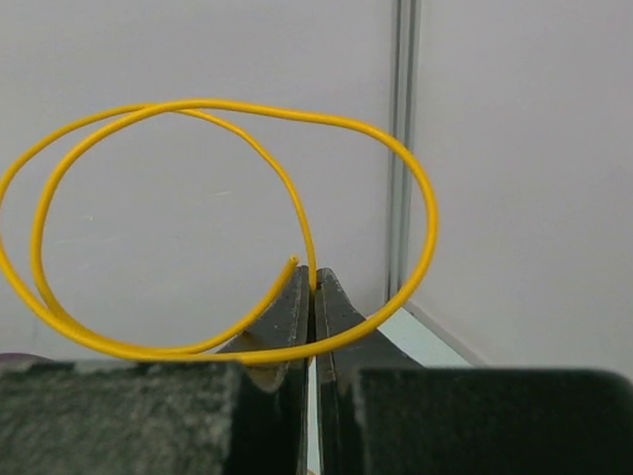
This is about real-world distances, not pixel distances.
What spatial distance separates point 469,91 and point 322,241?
0.346 metres

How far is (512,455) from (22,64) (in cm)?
60.8

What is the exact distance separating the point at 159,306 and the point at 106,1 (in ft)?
1.400

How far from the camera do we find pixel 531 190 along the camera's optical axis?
0.644 metres

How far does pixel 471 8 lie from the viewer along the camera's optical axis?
62.5 centimetres

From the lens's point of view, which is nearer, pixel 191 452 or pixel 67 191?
pixel 191 452

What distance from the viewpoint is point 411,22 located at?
71.8 centimetres

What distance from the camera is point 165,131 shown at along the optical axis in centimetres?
62.0

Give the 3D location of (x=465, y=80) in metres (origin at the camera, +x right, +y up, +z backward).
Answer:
(0.212, 0.223, -0.677)

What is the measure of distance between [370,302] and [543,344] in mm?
364

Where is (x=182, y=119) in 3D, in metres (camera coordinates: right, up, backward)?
(-0.176, 0.155, -0.624)

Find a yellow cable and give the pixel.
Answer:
(214, 220)

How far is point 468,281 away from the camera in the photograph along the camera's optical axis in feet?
2.686

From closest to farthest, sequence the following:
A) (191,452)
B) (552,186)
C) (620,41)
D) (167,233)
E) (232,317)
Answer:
(191,452) → (620,41) → (552,186) → (167,233) → (232,317)

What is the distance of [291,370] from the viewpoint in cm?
7.4

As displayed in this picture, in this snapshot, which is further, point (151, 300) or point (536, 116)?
point (151, 300)

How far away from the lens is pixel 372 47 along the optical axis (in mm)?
726

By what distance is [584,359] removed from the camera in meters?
0.666
